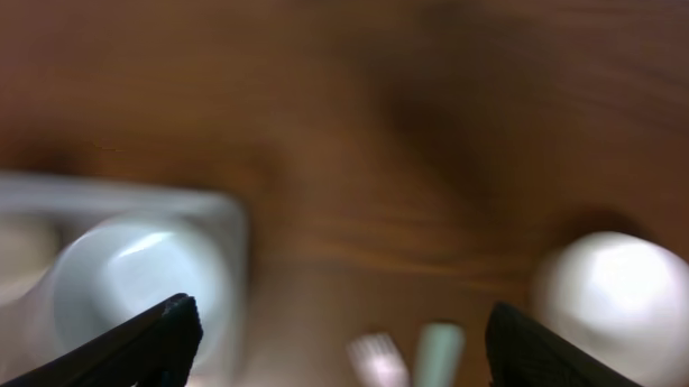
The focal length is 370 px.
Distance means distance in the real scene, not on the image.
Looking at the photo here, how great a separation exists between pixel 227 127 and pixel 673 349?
0.448 metres

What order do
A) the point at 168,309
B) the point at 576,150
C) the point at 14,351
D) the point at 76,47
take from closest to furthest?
the point at 168,309 < the point at 14,351 < the point at 76,47 < the point at 576,150

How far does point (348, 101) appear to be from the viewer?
0.344m

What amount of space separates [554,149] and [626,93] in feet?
0.343

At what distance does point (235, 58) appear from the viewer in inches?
13.18

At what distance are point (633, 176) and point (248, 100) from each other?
388 mm

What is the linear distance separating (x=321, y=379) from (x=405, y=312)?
0.094 meters

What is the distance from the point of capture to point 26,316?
29.0 centimetres

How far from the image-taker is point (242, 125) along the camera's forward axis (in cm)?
32.9

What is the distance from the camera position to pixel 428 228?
34.0 cm

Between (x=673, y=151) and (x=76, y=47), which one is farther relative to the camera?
(x=673, y=151)

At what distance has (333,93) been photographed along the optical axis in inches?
13.49

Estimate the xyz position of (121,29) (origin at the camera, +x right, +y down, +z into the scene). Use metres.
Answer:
(-0.203, -0.149, 0.325)

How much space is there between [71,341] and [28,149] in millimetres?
167

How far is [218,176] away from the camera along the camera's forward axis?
0.322 meters

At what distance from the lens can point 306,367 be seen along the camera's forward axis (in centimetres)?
31.4

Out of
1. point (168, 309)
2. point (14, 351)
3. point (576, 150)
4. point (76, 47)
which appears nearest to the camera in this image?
point (168, 309)

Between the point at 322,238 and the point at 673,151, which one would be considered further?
the point at 673,151

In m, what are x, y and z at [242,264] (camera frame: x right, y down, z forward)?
(-0.089, 0.062, 0.316)

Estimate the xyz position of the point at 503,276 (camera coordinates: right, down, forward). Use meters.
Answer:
(0.149, 0.078, 0.343)

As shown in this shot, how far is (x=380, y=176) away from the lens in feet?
1.114

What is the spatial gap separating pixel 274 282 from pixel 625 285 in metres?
0.334
